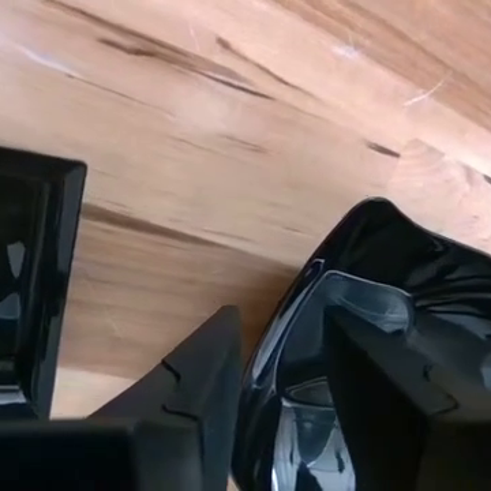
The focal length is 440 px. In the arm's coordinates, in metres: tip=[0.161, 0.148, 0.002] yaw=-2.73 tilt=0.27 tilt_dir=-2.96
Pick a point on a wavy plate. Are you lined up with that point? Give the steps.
Wavy plate: pixel (400, 321)
Spot straight below the gripper: (283, 311)
Error right in the picture ≈ 0.036 m
Error up in the picture ≈ -0.009 m
Picture right, in the arm's axes = (cos(yaw), sin(yaw)) = (cos(-2.73), sin(-2.73)) = (-0.916, -0.400)
Picture up, in the arm's axes = (-sin(yaw), cos(yaw)) = (0.400, -0.916)
Move = error right × picture right + error up × picture up = 0.036 × (-0.916, -0.400) + (-0.009) × (0.400, -0.916) = (-0.037, -0.006) m
New position = tip + move = (0.161, 0.148) + (-0.037, -0.006) = (0.124, 0.142) m
Length of the move = √((-0.037)² + (-0.006)²) = 0.037 m
Lined up (within 0.02 m)? 0.037 ≥ 0.02, so no
